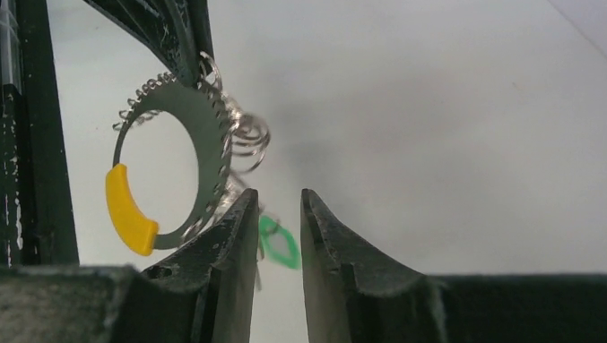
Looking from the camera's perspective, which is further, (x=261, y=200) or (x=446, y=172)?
(x=446, y=172)

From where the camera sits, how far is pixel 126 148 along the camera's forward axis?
364 mm

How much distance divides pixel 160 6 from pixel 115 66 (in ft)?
0.919

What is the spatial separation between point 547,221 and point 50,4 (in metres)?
0.609

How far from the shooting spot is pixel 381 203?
0.385 m

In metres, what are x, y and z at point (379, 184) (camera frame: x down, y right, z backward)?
(0.012, 0.076, -0.395)

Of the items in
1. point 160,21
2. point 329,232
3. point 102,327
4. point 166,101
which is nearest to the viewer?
point 102,327

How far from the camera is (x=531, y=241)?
1.290 ft

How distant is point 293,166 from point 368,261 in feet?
1.010

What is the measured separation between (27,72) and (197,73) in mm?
324

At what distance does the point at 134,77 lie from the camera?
405 mm

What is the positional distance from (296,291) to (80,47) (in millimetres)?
352

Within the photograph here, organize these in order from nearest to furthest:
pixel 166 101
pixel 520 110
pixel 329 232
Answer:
1. pixel 329 232
2. pixel 166 101
3. pixel 520 110

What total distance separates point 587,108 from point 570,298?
58.1cm

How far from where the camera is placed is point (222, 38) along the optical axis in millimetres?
456

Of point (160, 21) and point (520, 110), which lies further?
point (520, 110)

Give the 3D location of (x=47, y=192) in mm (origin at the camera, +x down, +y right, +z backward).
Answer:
(19, -231, -336)

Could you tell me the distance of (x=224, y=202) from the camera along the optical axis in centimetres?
17.1

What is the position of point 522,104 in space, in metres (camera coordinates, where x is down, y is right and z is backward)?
(-0.083, 0.269, -0.484)

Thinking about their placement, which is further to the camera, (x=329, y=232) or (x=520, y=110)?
(x=520, y=110)

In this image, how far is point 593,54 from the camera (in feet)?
1.828

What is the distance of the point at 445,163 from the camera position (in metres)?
0.421

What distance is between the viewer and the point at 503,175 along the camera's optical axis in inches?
16.79
